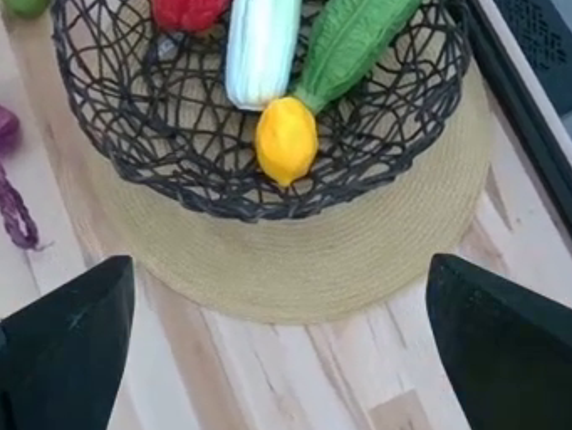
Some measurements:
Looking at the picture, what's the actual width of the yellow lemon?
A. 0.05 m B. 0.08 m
A.
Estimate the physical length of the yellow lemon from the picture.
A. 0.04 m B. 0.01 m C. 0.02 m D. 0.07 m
D.
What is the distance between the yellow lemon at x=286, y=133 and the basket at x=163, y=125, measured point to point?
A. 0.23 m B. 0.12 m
B.
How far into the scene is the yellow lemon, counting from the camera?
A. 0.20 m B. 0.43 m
B.
